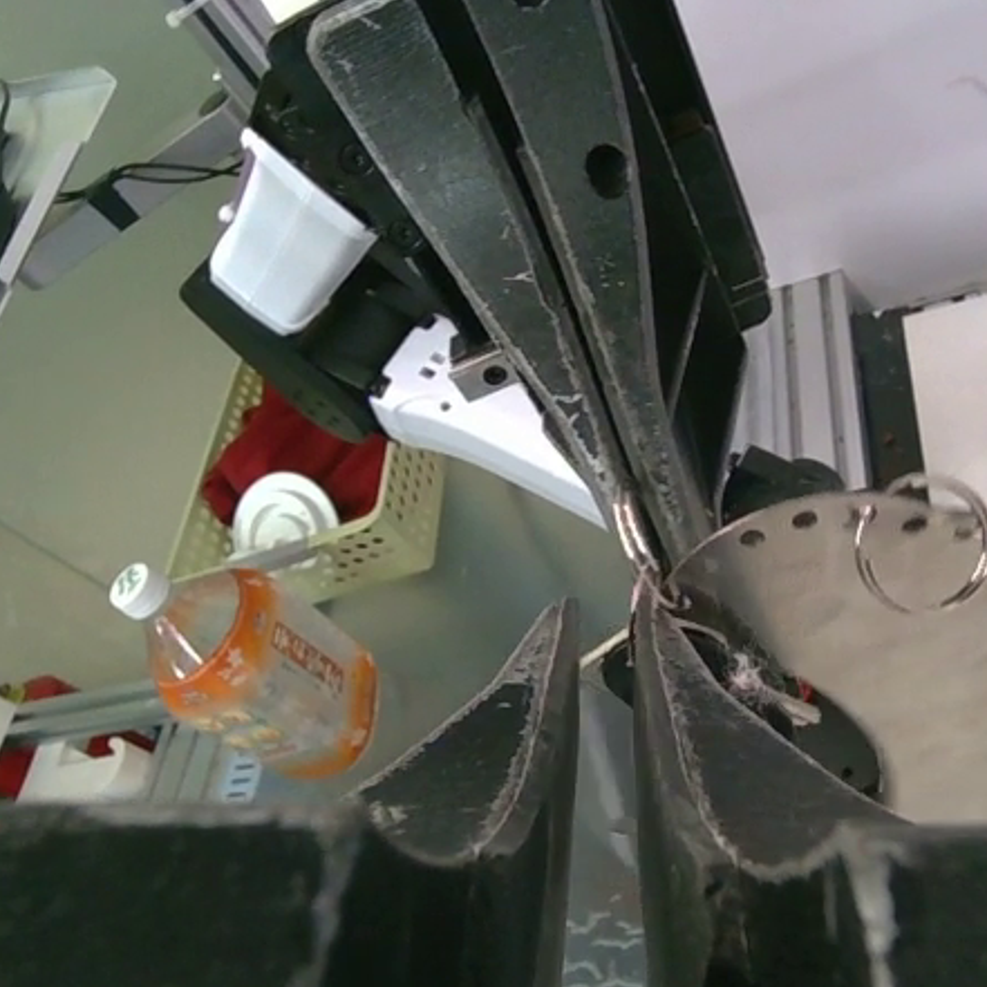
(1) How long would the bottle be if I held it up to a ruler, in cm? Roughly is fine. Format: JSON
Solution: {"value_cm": 20}
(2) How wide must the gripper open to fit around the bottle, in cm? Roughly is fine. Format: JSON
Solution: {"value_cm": 9}
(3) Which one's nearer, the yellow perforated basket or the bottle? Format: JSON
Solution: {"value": "bottle"}
